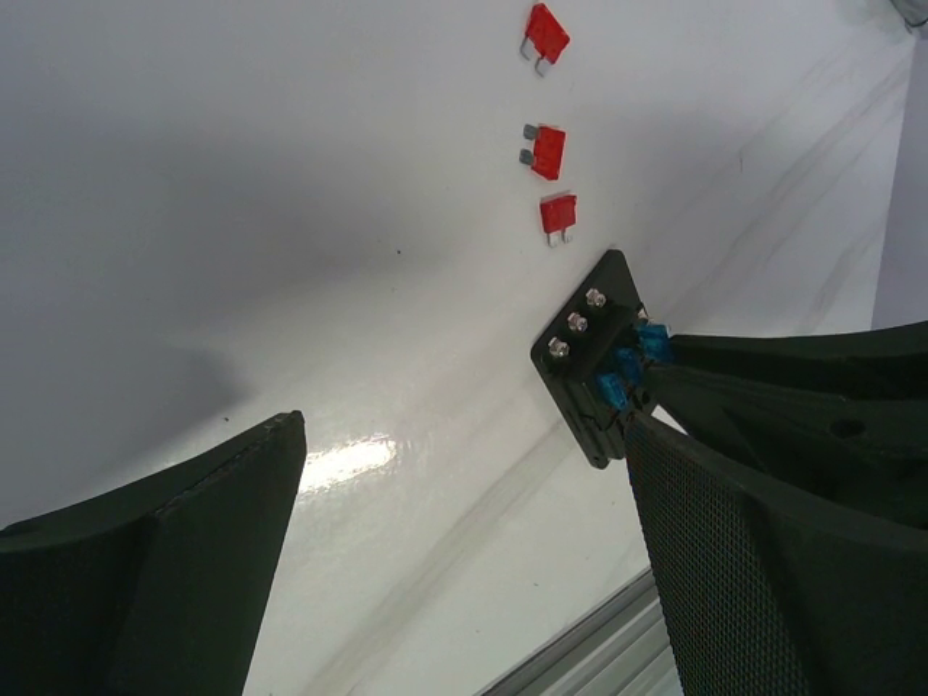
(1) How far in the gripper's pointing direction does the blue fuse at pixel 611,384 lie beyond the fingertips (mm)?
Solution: About 59 millimetres along the axis.
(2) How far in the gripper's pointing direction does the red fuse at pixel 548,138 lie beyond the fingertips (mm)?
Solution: About 122 millimetres along the axis.
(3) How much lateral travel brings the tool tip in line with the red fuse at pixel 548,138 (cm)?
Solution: Roughly 3.9 centimetres right.
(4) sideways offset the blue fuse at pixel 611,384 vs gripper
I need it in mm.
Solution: Estimate: 68 millimetres right.
